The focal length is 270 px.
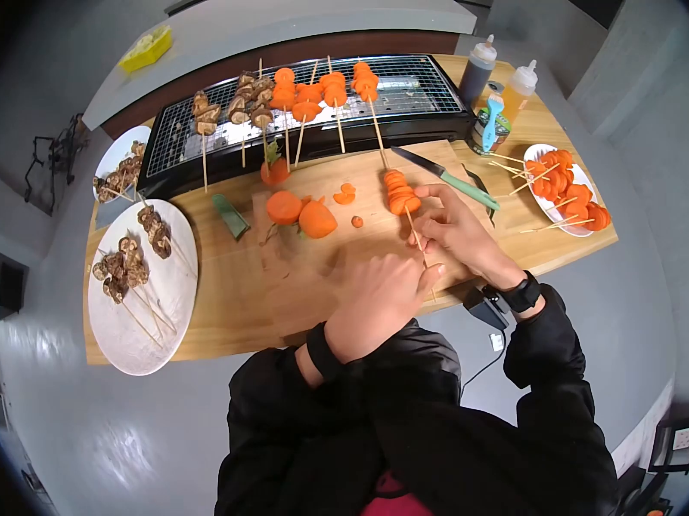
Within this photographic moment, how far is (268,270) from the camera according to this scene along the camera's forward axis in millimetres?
347

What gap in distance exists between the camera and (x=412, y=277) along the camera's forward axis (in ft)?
0.821

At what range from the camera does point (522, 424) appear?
293mm

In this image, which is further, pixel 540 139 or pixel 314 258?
pixel 540 139

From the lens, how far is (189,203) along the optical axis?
1.363ft

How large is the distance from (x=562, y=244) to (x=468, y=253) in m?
0.271

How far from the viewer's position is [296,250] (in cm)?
35.2

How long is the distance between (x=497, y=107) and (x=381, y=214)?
0.298 metres

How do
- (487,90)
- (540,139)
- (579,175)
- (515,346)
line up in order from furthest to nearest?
(487,90) > (540,139) > (579,175) > (515,346)

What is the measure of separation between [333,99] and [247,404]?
43.0 centimetres

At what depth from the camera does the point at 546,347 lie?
9.37 inches

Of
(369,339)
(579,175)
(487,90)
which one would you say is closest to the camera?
(369,339)

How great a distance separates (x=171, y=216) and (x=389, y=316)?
0.384 m

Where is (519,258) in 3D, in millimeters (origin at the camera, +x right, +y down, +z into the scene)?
(287, 1, 367)

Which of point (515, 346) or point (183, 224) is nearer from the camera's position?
point (515, 346)

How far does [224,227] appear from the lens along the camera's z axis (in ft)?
1.264

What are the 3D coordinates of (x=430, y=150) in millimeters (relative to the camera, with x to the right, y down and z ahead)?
(141, -179, 399)

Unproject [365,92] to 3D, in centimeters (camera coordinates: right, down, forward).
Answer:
(2.9, -26.0, 35.7)

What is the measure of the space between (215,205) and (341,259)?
0.239 metres

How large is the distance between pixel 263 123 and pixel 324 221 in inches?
7.61

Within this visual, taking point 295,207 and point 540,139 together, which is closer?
point 295,207

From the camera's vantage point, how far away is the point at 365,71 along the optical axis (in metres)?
0.359

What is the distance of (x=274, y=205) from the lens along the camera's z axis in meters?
0.342
